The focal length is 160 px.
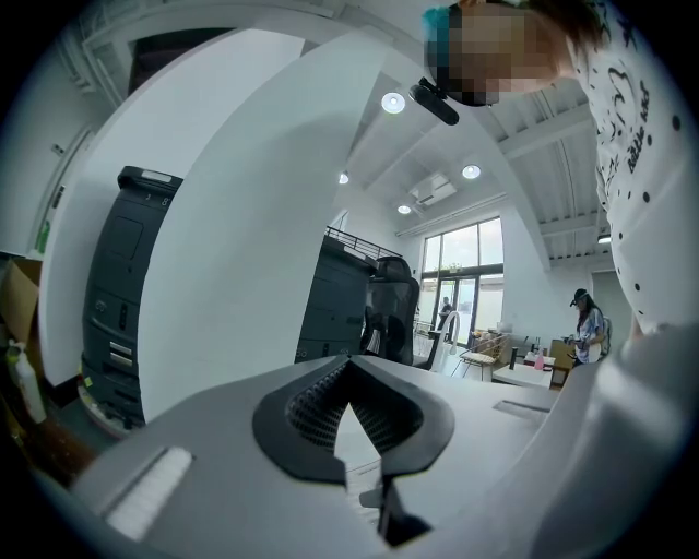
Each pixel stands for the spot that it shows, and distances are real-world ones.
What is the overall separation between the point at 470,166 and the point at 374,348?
5.406 metres

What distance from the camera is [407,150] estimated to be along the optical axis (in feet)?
13.332

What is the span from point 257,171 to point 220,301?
0.549ft

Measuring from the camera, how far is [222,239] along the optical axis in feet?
0.523

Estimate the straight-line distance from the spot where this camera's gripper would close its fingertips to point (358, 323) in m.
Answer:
0.739

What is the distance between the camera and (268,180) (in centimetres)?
18.3

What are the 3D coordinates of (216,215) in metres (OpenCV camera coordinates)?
(-0.156, -0.069, 0.156)

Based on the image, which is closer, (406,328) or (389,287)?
(406,328)

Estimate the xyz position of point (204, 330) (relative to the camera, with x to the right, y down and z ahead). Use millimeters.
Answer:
(-164, 63, 146)

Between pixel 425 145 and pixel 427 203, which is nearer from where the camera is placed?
pixel 425 145

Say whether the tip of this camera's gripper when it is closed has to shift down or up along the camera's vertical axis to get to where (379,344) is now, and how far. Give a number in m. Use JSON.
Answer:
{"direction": "down", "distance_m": 0.413}

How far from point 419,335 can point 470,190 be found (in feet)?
17.914

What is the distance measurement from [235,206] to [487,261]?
20.102 ft

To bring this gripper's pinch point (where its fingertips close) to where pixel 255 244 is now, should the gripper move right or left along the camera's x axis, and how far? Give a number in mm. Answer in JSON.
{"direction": "left", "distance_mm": 119}

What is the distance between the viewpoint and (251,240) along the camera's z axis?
0.571 feet

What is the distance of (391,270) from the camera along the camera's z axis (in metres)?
1.092

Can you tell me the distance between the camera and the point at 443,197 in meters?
5.249

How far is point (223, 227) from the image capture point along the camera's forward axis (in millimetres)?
160

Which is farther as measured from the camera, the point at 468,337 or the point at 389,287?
the point at 468,337

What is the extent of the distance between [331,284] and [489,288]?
18.165 feet

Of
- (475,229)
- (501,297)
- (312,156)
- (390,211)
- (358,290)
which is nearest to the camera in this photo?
(312,156)

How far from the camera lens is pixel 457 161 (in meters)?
3.848

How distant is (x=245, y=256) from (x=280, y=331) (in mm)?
98

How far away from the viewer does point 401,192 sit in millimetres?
6014

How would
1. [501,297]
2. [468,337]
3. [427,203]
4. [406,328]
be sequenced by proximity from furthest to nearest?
1. [427,203]
2. [468,337]
3. [501,297]
4. [406,328]

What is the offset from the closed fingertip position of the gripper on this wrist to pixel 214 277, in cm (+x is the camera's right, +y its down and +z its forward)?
(-15.9, -5.0, 4.5)

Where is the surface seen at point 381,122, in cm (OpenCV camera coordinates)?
(88.5, -418.9, 352.6)
